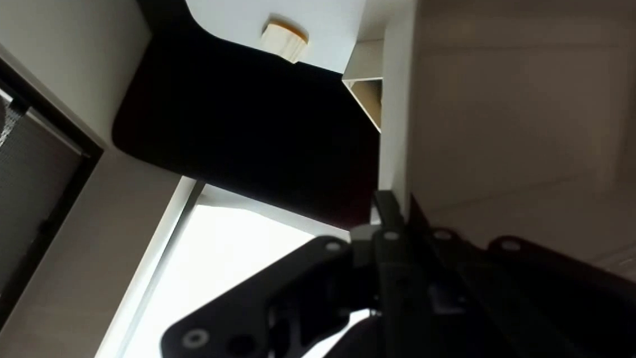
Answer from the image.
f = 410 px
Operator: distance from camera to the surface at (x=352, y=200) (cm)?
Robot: 112.7cm from the camera.
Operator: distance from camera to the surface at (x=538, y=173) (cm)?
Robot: 24.4cm from the camera.
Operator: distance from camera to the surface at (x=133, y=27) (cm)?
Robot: 125.4cm from the camera.
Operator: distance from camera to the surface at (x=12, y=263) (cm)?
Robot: 104.0cm from the camera.
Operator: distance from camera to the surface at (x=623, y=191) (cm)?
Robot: 26.2cm from the camera.
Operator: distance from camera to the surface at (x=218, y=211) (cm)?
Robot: 122.6cm from the camera.
